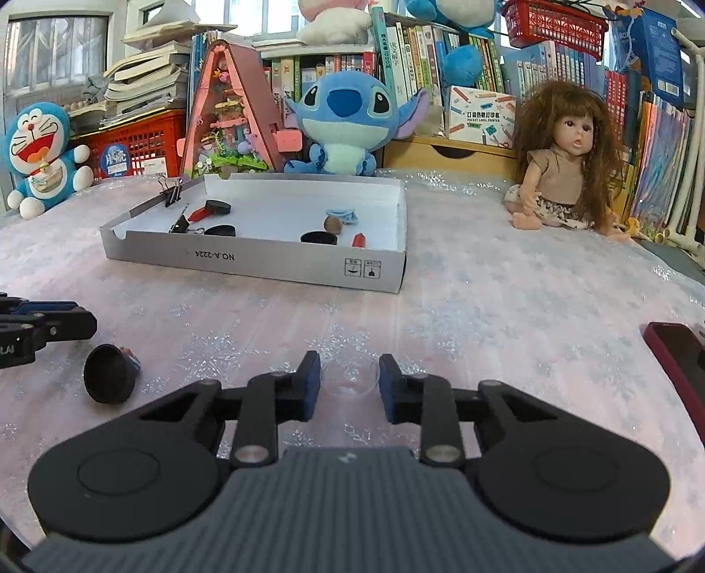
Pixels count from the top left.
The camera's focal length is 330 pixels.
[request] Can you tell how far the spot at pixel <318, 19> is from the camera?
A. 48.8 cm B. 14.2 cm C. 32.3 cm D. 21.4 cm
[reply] A. 48.8 cm
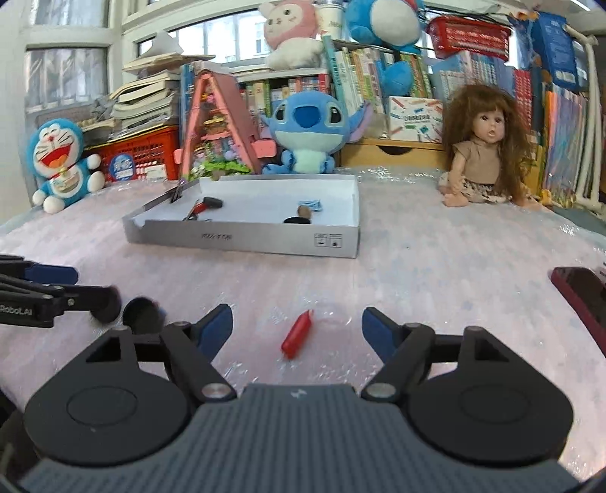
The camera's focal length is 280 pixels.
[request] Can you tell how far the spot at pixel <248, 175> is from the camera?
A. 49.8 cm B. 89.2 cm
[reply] A. 49.8 cm
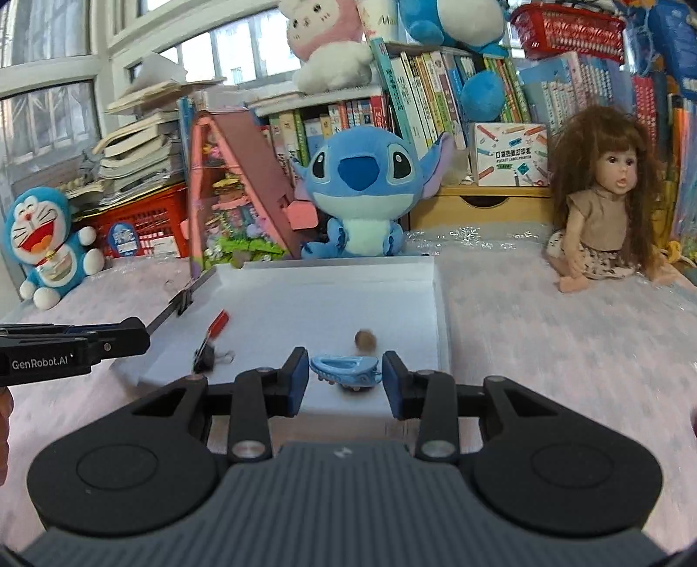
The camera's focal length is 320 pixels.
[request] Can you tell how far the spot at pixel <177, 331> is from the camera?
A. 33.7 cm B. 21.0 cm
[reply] A. 33.7 cm
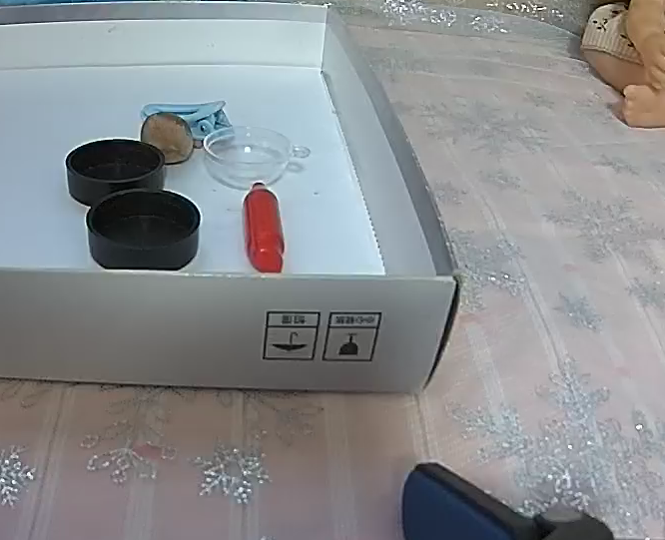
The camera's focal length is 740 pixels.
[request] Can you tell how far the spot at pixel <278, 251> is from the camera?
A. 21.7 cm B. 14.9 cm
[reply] A. 21.7 cm
